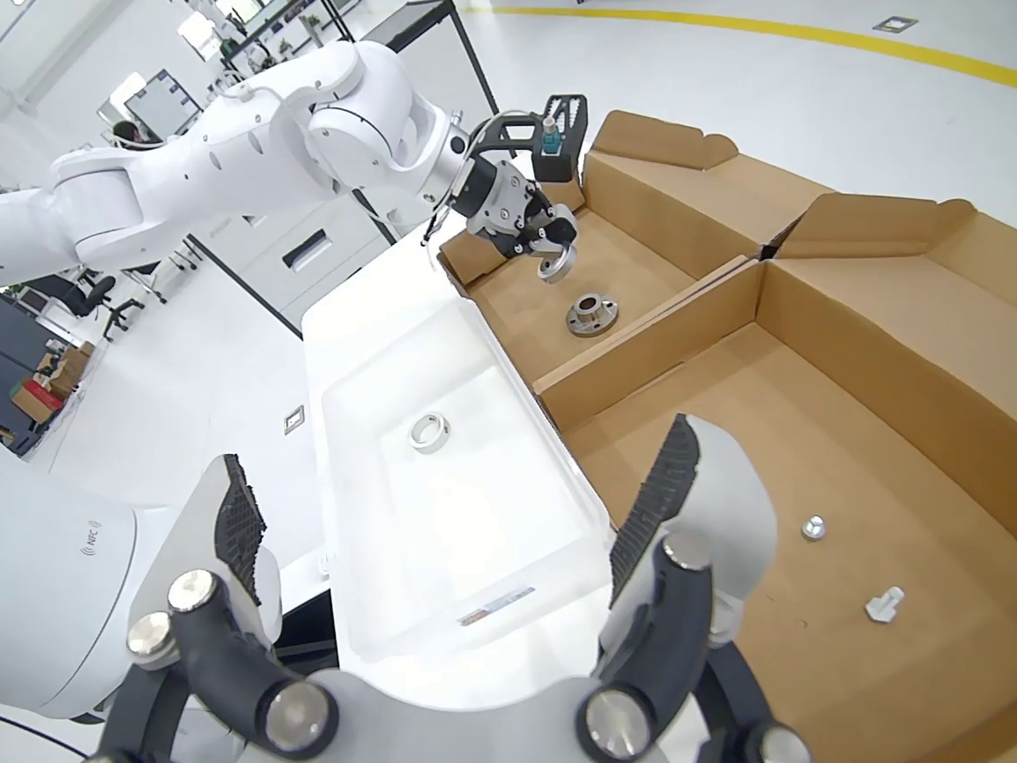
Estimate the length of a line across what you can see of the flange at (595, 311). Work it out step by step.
Actual size ≈ 5.7 cm
Opposite edges: (573, 334), (610, 297)
Apparent size = sqrt((610 - 573)^2 + (334 - 297)^2) = 52 px
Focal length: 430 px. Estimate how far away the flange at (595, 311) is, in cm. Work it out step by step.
Distance from the camera = focal length * actual size / apparent size = 430 * 5.7 / 52 = 47.1 cm
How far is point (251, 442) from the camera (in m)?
2.047
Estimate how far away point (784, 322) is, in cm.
33.7
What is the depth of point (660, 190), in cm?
43.2
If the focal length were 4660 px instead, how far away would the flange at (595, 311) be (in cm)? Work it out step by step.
Distance from the camera = focal length * actual size / apparent size = 4660 * 5.7 / 52 = 510.8 cm
